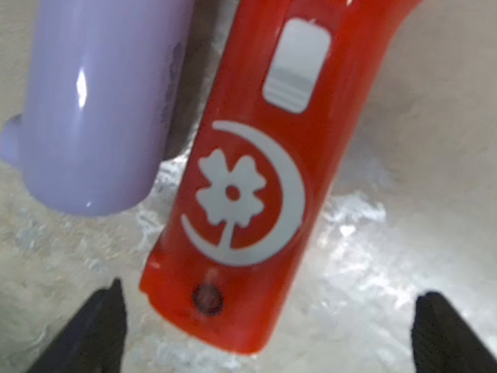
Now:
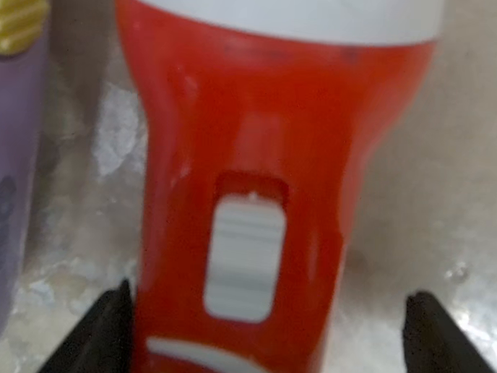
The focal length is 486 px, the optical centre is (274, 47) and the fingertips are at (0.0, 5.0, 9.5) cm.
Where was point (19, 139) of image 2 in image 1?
[186, 17]
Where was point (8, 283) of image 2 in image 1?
[165, 137]
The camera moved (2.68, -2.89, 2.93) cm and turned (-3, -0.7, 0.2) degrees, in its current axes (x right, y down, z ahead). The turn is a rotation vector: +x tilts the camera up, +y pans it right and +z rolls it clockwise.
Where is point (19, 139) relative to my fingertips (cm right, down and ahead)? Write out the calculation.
Same point in image 1: (186, 17)
Lens distortion: small
Corrected for the turn = (186, 17) rotated by (3, 0.7, -0.2) degrees = (192, -8)
Parallax in x = 192 − 19 = 173 px
Pixels from centre = 192 − 274 = -82 px
Depth = (focal length × move right − pixels from centre × move ahead) ÷ parallax = (486 × 2.68 − (-82) × 2.93) ÷ 173 = (1302.48 − (-240.26)) ÷ 173 = 1542.74 ÷ 173 = 8.9 cm
Right of the camera = (x − centre x) × depth ÷ focal length = (19 − 274) × 8.9 ÷ 486 = -4.7 cm
Down from the camera = (y − centre y) × depth ÷ focal length = (139 − 47) × 8.9 ÷ 486 = 1.7 cm
Offset = (right, down, depth) − fingertips = (-4.7, 1.7, 8.9) − (0.0, 5.0, 9.5) = (-4.7, -3.3, -0.6) cm
Would the fingertips close on that exact spot? no
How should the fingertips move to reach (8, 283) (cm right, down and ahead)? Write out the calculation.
Same point in image 1: (165, 137)
Lens distortion: small
Corrected for the turn = (165, 137) rotated by (3, 0.7, -0.2) degrees = (172, 111)
Parallax in y = 111 − 283 = -172 px
Pixels from centre = 111 − 47 = 64 px
Depth = (focal length × move down − pixels from centre × move ahead) ÷ parallax = (486 × (-2.89) − 64 × 2.93) ÷ (-172) = (-1404.54 − 187.52) ÷ (-172) = -1592.06 ÷ (-172) = 9.3 cm
Right of the camera ≈ -5.1 cm
Down from the camera ≈ 4.2 cm
Offset = (right, down, depth) − fingertips = (-5.1, 4.2, 9.3) − (0.0, 5.0, 9.5) = (-5.1, -0.8, -0.2) cm
Would the fingertips close on that exact spot? no
